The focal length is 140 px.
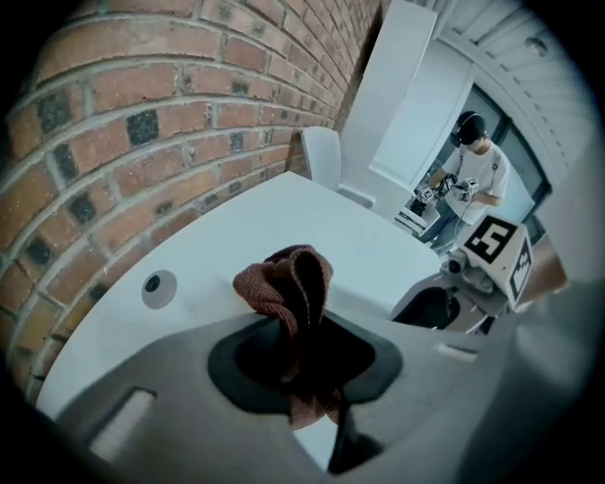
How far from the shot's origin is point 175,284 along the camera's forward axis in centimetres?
15.5

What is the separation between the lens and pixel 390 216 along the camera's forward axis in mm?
934

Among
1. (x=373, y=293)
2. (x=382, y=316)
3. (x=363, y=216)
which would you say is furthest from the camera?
(x=363, y=216)

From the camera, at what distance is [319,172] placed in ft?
1.801

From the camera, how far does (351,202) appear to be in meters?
0.431

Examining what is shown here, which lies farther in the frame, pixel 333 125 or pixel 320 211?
pixel 333 125

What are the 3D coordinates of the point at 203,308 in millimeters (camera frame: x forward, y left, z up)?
(150, 124, -88)

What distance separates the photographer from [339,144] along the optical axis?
28.84 inches

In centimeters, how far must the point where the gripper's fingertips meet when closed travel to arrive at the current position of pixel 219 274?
14.7

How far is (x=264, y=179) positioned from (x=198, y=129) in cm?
26.7

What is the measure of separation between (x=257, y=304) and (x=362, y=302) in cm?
19.3

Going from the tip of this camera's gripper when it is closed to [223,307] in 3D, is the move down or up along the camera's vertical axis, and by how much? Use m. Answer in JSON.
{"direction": "down", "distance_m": 0.034}

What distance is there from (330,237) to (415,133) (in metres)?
2.020

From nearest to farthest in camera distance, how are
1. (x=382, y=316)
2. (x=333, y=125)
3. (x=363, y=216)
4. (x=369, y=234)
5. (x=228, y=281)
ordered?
(x=228, y=281), (x=382, y=316), (x=369, y=234), (x=363, y=216), (x=333, y=125)

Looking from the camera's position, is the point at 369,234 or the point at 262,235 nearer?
the point at 262,235

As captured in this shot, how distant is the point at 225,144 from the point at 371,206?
0.936 metres

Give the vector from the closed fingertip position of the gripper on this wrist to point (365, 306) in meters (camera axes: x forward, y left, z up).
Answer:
(0.105, -0.099, -0.060)

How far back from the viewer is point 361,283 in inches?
9.65

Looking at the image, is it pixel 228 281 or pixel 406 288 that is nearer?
pixel 228 281

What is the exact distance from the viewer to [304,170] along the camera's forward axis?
28.13 inches

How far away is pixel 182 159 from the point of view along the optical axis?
17.2 centimetres

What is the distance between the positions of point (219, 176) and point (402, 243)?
0.498m

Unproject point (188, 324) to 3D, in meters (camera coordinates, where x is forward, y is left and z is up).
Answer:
(0.131, 0.137, -0.104)

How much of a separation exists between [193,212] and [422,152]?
2.294 m

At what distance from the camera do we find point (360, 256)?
28.8 centimetres

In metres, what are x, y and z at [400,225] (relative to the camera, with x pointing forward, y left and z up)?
(0.979, -0.766, 0.107)

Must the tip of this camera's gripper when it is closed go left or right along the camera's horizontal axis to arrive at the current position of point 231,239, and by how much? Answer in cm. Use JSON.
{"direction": "left", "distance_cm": 12.9}
